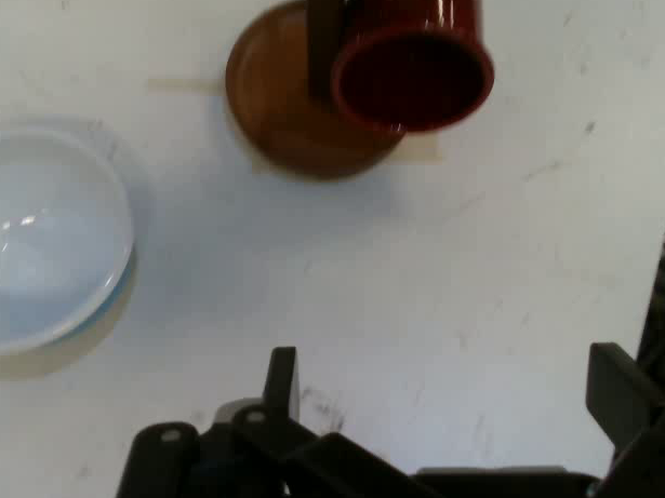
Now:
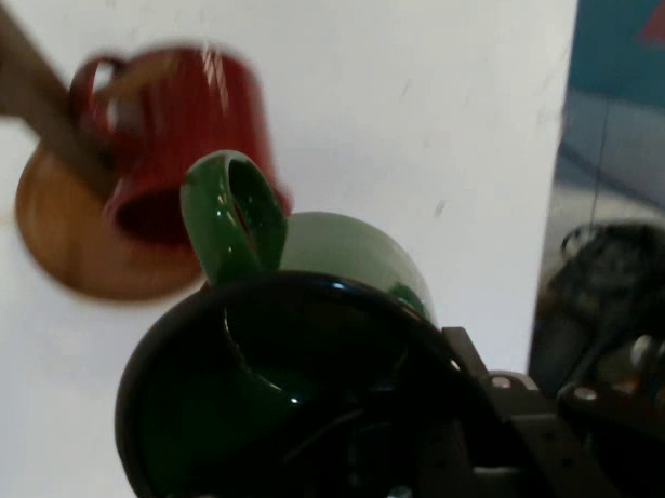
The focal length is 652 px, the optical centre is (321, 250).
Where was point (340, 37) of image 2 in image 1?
out of view
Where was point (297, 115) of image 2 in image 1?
hidden
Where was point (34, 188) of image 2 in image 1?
[240, 55]
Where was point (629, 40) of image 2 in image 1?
out of view
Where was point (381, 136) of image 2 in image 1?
[539, 58]
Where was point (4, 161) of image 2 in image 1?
[204, 40]
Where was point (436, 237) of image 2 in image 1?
[584, 146]
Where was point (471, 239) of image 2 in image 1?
[617, 152]
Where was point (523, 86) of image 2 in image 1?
out of view
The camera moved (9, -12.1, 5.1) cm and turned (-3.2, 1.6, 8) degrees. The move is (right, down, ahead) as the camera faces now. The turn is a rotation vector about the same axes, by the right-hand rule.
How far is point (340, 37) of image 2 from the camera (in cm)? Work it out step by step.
In image 1: out of view, so can't triangulate
Depth by eye ~ 48.8 cm
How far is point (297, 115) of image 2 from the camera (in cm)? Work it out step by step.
In image 1: hidden, so can't triangulate
Depth by eye ~ 47.0 cm
